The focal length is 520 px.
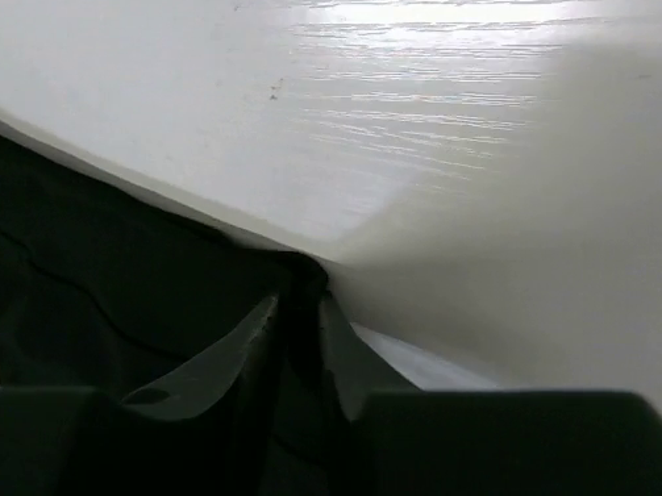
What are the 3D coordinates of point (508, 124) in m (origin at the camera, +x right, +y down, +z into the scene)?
(0.034, -0.023, 0.098)

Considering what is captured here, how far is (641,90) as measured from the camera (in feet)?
0.272

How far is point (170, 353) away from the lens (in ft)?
0.650

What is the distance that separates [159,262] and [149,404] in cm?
11.9

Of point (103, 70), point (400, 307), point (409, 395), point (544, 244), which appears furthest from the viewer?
point (103, 70)

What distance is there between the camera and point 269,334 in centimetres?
11.4

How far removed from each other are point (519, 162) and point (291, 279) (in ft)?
0.237

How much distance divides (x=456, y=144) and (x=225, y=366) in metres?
0.063

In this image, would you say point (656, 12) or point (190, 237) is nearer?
point (656, 12)

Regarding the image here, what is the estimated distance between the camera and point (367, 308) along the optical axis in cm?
14.1

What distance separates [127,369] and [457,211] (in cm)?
16.9

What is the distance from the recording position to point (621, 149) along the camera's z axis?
0.088 m

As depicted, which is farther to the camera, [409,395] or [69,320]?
[69,320]

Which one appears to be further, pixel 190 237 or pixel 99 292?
pixel 99 292

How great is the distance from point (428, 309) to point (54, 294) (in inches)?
7.50

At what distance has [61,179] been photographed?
0.206 meters

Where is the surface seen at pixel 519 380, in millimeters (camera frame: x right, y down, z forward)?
(44, 31, 123)

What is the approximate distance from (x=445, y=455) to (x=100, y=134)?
0.179 metres

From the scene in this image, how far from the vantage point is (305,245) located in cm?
14.4

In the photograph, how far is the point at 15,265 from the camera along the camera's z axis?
10.12 inches

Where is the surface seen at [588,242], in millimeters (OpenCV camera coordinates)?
(49, -1, 99)

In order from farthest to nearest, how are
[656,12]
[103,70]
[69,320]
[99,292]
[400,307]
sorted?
[69,320], [99,292], [103,70], [400,307], [656,12]

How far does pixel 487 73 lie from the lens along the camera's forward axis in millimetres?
95
